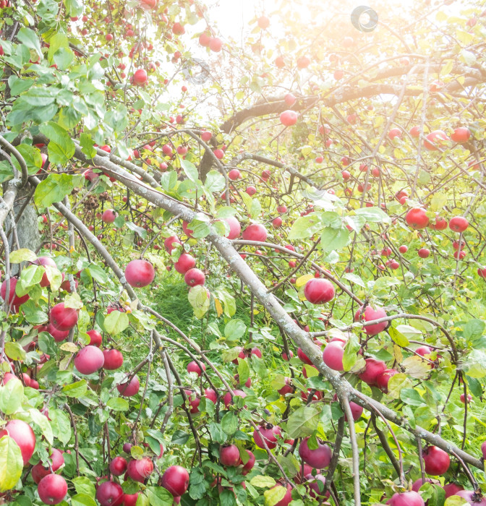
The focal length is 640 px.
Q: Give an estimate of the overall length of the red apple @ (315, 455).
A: Measured end to end, the red apple @ (315, 455) is approximately 0.068 metres.
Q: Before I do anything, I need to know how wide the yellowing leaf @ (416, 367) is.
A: The physical width of the yellowing leaf @ (416, 367) comes out to 0.047 metres.
